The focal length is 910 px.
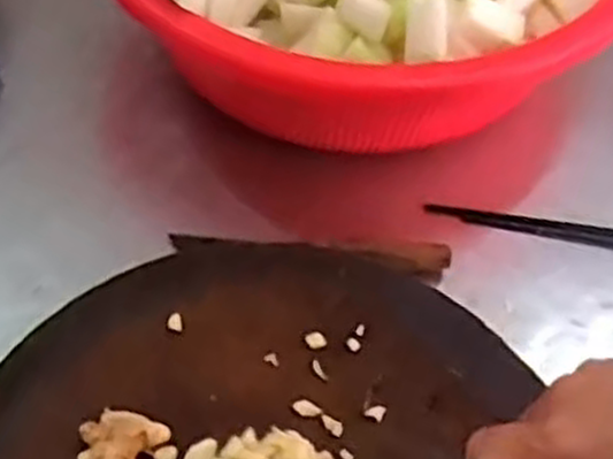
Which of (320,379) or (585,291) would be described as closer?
(320,379)

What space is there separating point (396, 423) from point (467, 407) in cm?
4.4

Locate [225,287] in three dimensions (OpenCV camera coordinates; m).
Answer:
(-0.052, 0.037, 0.587)

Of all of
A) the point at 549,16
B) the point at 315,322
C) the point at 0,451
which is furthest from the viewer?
the point at 549,16

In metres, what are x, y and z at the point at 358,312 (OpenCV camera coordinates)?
(0.032, 0.052, 0.582)

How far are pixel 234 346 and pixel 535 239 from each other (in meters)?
0.255

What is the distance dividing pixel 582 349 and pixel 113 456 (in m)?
0.337

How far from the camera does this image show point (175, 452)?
1.725ft

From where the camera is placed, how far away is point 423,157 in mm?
727

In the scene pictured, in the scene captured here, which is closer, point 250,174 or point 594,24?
point 594,24

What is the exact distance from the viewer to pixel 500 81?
57.2 cm

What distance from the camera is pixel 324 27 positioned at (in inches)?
23.60

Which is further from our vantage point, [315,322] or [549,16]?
[549,16]

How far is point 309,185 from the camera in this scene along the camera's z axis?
0.704m

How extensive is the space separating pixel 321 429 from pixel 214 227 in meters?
0.196

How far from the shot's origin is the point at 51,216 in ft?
2.252

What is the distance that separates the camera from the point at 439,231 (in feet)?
2.279

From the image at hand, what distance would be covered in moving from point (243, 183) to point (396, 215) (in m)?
0.120

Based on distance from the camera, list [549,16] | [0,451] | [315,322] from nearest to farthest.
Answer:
[0,451] < [315,322] < [549,16]

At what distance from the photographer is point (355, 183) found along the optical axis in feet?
2.318

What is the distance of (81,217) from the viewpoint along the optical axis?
26.96 inches

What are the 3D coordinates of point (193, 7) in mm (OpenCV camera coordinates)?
(-73, -144, 580)

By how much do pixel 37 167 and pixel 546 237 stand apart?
39.8cm
